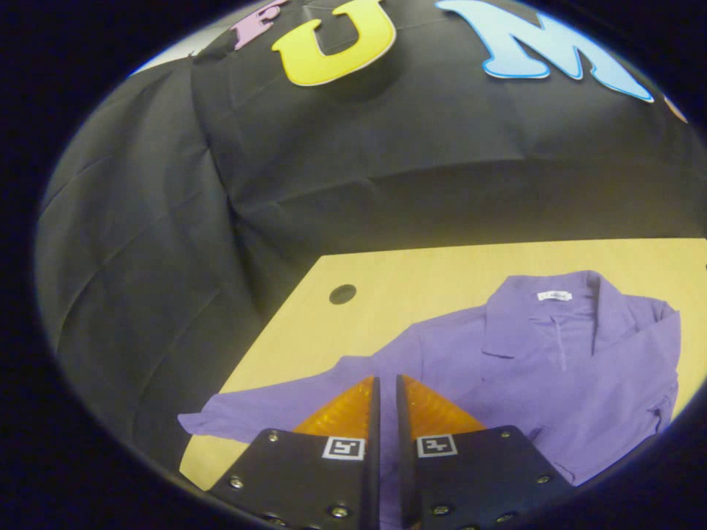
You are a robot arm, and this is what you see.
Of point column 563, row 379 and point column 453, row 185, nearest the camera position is point column 563, row 379.
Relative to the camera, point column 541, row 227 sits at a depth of thirty-six centimetres.
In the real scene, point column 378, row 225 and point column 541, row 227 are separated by thirty-six centimetres, point to point.
